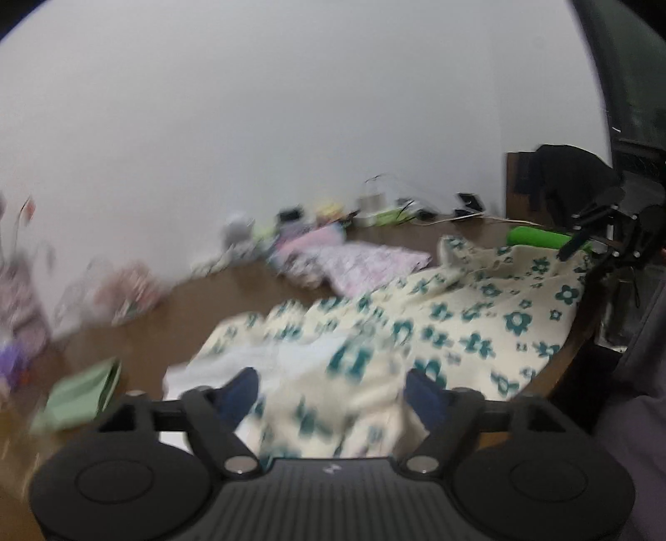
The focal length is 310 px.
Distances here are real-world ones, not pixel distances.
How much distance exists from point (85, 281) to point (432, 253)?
69.1cm

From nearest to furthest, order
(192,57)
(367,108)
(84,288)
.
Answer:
(84,288) < (192,57) < (367,108)

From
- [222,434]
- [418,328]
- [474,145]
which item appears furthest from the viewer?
[474,145]

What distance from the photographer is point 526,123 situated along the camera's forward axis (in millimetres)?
974

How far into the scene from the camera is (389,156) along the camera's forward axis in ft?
3.072

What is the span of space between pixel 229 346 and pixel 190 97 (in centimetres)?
71.5

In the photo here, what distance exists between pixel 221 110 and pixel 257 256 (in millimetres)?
421

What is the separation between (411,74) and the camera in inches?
34.56

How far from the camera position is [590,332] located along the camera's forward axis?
22.8 centimetres

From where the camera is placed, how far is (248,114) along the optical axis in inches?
27.66

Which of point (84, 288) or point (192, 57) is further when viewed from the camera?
point (192, 57)

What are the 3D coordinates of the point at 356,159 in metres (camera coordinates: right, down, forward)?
(0.076, -0.439, 0.888)

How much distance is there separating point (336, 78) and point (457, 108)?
1.853ft

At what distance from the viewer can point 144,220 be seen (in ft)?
2.167

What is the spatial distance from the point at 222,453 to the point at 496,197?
1519mm

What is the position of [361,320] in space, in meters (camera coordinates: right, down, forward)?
(0.030, 0.022, 0.328)

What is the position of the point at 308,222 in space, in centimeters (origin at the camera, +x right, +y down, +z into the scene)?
(-6.2, -20.2, 78.1)

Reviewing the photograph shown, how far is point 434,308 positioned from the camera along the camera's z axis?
32.1 centimetres

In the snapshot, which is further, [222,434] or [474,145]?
[474,145]

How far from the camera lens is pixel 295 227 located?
30.52 inches

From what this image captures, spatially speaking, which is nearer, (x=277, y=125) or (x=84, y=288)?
(x=84, y=288)

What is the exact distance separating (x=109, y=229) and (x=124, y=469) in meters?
0.809

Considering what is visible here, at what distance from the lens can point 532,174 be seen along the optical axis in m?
0.851
